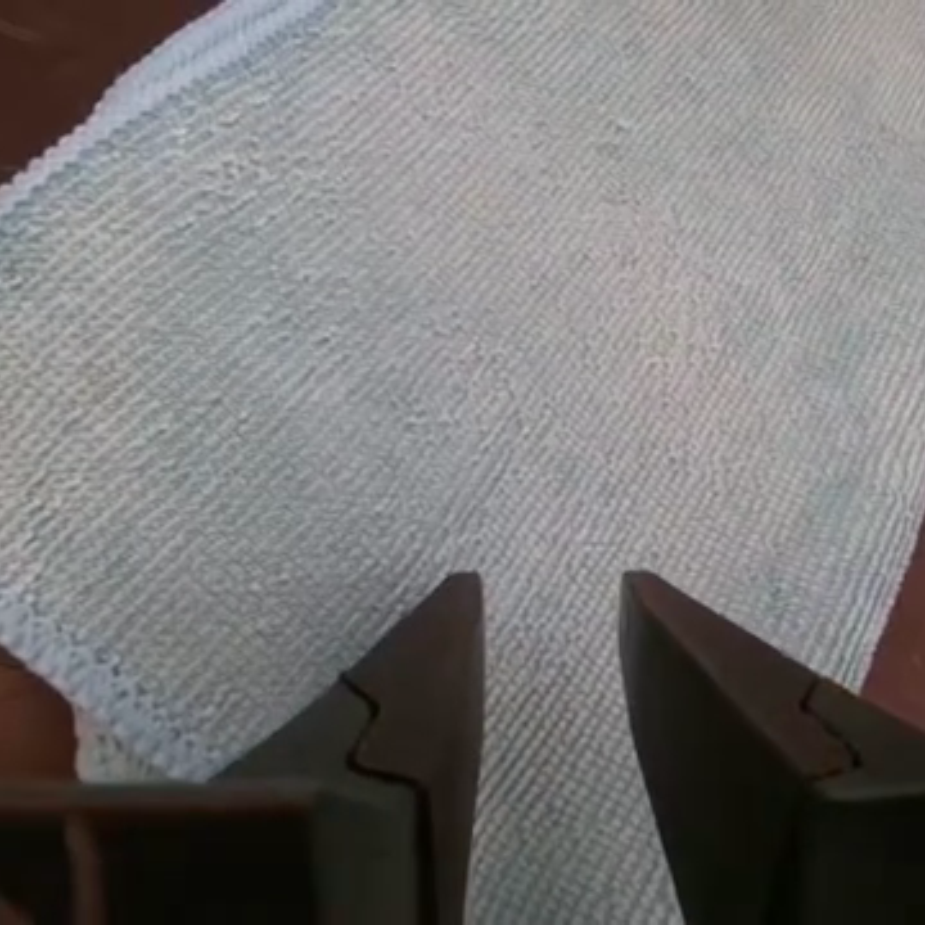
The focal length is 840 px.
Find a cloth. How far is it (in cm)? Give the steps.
Location: (492, 286)
Edge pixels: (16, 177), (920, 510)
Span in the image = sqrt((920 - 16)^2 + (510 - 177)^2) = 963 px
Physical span ≈ 16.3 cm
Depth = focal length * physical span / span in the image = 840 * 16.3 / 963 = 14.2 cm
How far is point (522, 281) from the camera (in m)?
0.140
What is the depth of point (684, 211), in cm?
15.4
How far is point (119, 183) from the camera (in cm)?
12.0
